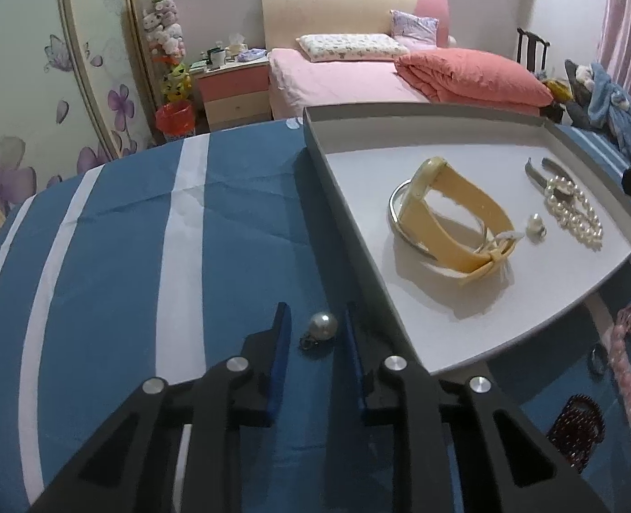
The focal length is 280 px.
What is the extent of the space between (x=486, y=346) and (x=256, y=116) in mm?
1859

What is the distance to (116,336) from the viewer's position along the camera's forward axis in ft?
0.402

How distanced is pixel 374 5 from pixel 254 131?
204.9 cm

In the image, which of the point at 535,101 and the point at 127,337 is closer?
the point at 127,337

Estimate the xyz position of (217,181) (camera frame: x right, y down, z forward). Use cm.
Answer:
(-7.5, -5.6, 19.8)

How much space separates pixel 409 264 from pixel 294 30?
2.005m

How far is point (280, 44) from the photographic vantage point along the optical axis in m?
1.491

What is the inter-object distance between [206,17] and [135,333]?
2064 mm

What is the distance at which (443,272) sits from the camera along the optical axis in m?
0.144

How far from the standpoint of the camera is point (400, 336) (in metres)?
0.095

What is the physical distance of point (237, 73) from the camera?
1.376 meters

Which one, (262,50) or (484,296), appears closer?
(484,296)

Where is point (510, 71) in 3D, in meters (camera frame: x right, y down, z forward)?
(0.898, -0.834, 0.838)

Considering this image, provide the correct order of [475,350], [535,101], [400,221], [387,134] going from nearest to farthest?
[475,350] < [400,221] < [387,134] < [535,101]

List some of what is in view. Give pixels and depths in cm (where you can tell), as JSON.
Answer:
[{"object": "dark red bead bracelet", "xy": [577, 424]}, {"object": "thin silver bangle", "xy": [394, 214]}, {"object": "pearl bracelet", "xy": [574, 214]}, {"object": "loose pearl earring", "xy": [322, 326], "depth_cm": 12.0}, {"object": "shallow white tray", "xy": [346, 219], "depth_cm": 13.3}, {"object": "yellow watch", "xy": [456, 223], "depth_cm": 16.7}]

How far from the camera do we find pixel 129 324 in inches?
5.02

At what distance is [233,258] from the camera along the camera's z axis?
0.508 feet

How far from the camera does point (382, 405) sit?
2.66 inches
